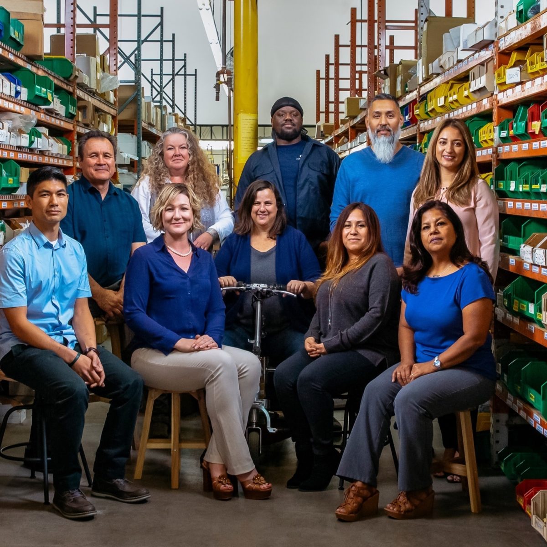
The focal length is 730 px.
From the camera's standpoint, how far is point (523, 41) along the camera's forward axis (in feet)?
12.8

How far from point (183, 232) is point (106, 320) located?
2.45 feet

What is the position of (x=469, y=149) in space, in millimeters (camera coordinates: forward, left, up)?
(3857, -1040, 656)

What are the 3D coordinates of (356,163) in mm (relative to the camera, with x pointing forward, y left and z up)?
(4340, -493, 656)

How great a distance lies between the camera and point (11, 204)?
5441 mm

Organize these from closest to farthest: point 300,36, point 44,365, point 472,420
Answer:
1. point 44,365
2. point 472,420
3. point 300,36

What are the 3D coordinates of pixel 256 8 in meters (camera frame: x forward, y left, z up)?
(7.49, 0.17, 2.72)

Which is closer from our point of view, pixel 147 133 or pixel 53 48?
pixel 53 48

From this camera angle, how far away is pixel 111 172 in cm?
416

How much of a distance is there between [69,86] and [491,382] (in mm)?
5373

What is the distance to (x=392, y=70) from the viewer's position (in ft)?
24.1

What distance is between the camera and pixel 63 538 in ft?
10.3

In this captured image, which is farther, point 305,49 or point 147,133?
point 305,49

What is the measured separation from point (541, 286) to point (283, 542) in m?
1.93

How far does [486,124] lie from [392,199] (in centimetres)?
111

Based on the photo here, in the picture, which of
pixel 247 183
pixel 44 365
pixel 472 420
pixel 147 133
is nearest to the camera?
pixel 44 365

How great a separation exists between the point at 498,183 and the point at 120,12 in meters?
15.5

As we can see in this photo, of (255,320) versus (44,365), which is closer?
(44,365)

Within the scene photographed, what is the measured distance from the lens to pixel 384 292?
3.75 meters

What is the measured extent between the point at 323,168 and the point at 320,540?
8.20ft

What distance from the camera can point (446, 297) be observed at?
3.46 meters

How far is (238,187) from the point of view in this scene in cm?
497

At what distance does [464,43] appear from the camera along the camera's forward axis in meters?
4.87
